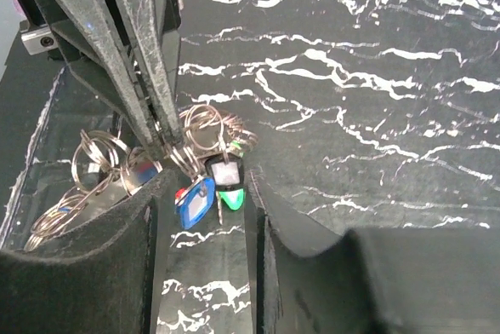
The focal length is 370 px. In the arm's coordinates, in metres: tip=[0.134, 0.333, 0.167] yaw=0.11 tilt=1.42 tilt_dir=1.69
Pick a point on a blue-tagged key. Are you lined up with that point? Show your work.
Blue-tagged key: pixel (202, 199)
Going straight down, the gripper lands at: (207, 176)
Offset right in the picture ~ -0.002 m
Offset up in the picture ~ -0.010 m
Picture right, in the arm's axes = (cos(yaw), sin(yaw)) = (cos(0.11), sin(0.11)) = (0.994, 0.110)
Picture up, in the arm's axes = (-sin(yaw), cos(yaw)) = (-0.110, 0.994)
Move = offset right * picture right + offset up * picture up = -0.002 * (0.994, 0.110) + (-0.010) * (-0.110, 0.994) = (-0.001, -0.010) m
Goal = tip + move = (0.134, 0.333) + (-0.001, -0.010) = (0.133, 0.323) m
Distance to move = sqrt((-0.001)**2 + (-0.010)**2) = 0.010 m
Lined up (within 0.02 m)? 0.010 < 0.02, so yes
